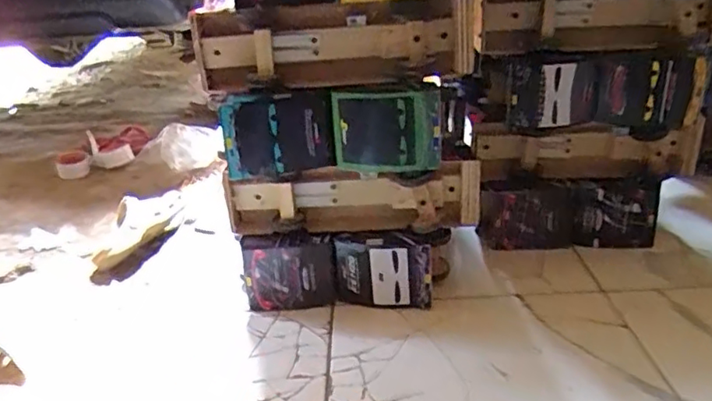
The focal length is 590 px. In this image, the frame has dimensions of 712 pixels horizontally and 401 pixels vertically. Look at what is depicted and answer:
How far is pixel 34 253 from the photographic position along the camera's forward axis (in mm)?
1218

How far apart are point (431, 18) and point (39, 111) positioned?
2.04 metres

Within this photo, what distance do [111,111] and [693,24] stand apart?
1.97 m

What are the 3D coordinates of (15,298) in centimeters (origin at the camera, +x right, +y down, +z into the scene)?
(-66.2, 19.0, 114.9)

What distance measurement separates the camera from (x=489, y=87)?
89.6cm

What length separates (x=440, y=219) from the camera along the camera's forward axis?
848mm

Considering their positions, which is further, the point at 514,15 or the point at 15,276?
the point at 15,276

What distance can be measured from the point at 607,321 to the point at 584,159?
262mm

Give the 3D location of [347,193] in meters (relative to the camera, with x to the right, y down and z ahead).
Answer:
(-0.013, -0.009, 0.846)

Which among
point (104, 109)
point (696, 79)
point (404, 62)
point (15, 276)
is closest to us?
point (404, 62)

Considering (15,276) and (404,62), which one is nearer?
(404,62)

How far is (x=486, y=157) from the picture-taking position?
99.7 cm

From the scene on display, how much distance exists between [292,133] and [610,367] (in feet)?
1.65

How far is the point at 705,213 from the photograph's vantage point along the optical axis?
1.03 meters

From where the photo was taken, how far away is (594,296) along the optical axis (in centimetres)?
87.0

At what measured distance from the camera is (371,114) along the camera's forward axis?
754 millimetres

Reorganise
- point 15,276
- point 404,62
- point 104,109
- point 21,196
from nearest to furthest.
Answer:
point 404,62
point 15,276
point 21,196
point 104,109

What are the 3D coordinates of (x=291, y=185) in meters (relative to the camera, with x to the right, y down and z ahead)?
(-0.088, -0.021, 0.813)

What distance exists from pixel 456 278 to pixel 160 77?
2.02 m

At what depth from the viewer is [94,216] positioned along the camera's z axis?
1342 mm

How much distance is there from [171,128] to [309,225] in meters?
0.85

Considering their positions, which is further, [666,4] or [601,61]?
[601,61]

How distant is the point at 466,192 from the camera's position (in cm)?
83.2
